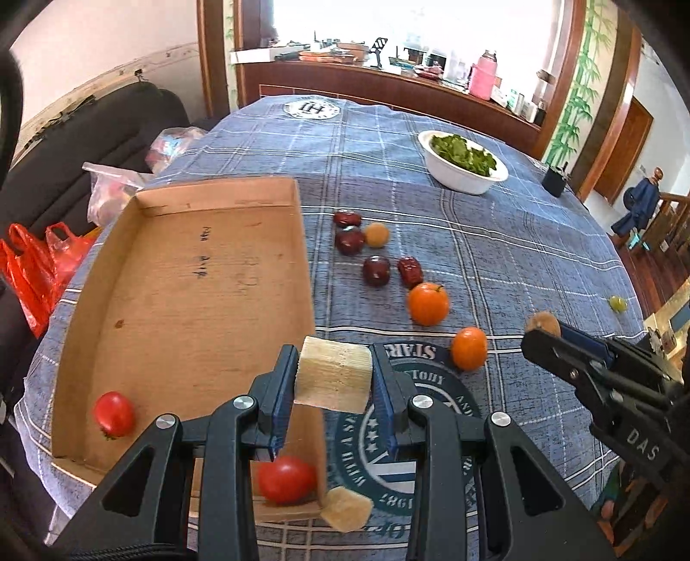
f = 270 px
is pixel <189, 386> closer than 26 cm to the camera yes
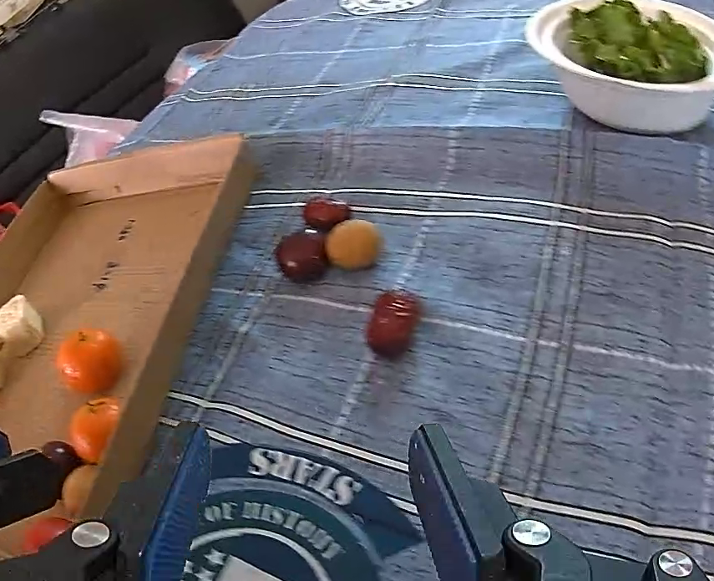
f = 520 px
is pixel <440, 143> closer than 16 cm to the camera no
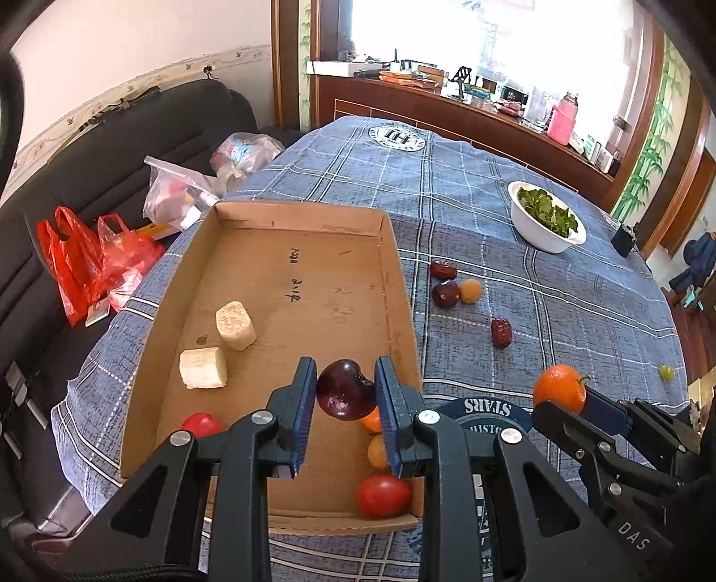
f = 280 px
is pixel <181, 118> closer than 40 cm to the camera no
